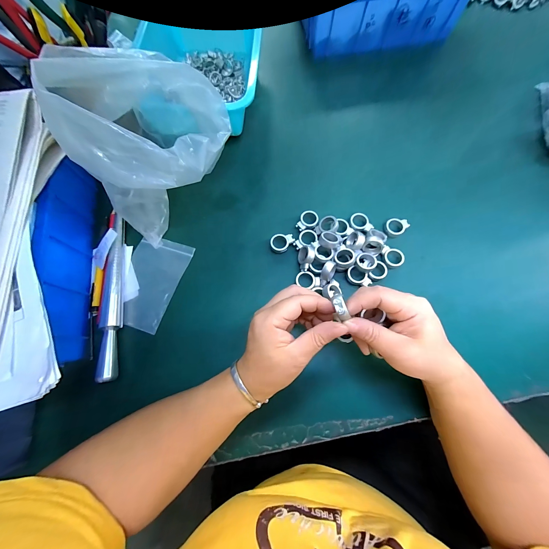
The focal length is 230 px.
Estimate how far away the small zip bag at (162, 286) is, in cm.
31.5
